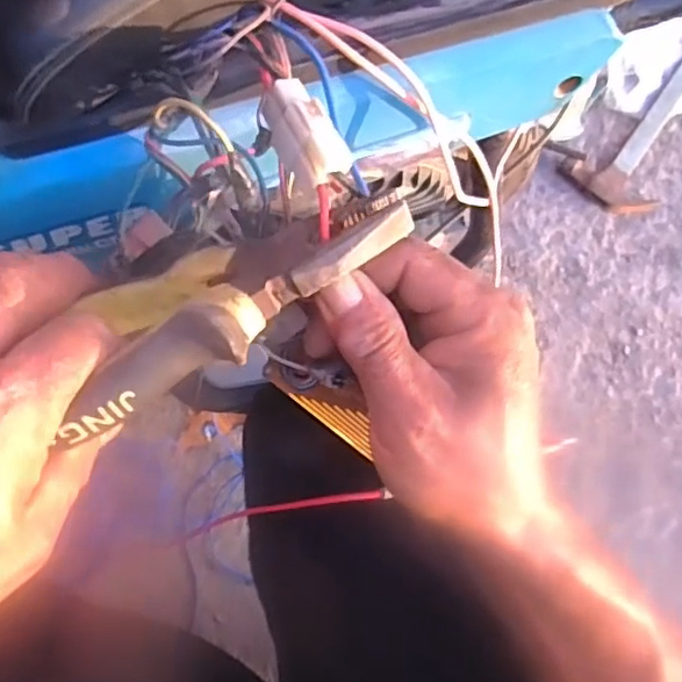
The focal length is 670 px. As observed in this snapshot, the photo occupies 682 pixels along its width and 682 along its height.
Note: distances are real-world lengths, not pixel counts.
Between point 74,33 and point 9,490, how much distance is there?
155mm

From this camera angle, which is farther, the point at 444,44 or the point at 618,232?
the point at 618,232

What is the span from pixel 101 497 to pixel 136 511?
4.1cm

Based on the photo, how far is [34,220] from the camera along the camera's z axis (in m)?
0.303

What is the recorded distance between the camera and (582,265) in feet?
2.860

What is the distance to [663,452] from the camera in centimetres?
85.7

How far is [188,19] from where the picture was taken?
0.253 metres

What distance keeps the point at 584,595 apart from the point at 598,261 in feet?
2.263

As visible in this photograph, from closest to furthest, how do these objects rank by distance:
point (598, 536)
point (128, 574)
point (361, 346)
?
point (361, 346)
point (128, 574)
point (598, 536)

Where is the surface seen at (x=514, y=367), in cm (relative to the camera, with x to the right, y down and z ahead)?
(6.1, 1.0, 23.8)

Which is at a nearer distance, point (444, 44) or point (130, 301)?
point (130, 301)

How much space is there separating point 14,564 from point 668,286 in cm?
86.6

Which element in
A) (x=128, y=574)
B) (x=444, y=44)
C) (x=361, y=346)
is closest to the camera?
(x=361, y=346)

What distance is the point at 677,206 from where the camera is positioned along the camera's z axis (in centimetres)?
89.7

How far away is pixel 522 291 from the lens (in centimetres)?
85.5

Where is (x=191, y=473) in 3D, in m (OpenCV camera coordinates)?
(-0.174, 0.154, 0.776)

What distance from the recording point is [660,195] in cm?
89.5

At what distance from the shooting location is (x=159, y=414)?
2.556 ft

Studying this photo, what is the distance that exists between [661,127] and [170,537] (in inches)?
31.66

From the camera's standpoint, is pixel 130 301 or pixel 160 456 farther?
pixel 160 456

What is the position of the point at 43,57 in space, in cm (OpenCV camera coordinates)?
(-10.3, -9.8, 23.9)

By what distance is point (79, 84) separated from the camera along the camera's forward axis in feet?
0.834

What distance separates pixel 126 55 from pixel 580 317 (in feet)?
2.366
